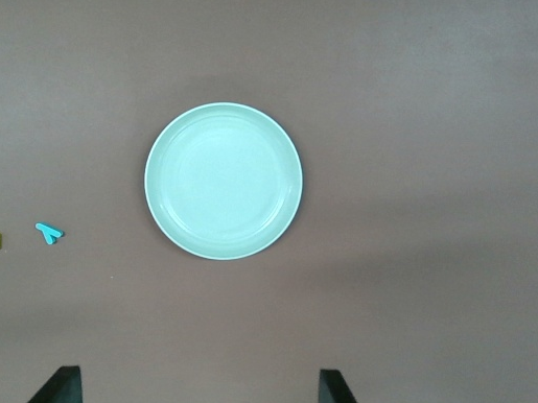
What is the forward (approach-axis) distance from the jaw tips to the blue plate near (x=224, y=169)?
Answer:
37.4 centimeters
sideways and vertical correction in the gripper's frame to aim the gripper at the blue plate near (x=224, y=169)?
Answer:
right by 0.6 centimeters; up by 9.7 centimeters
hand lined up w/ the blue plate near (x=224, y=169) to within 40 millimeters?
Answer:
no
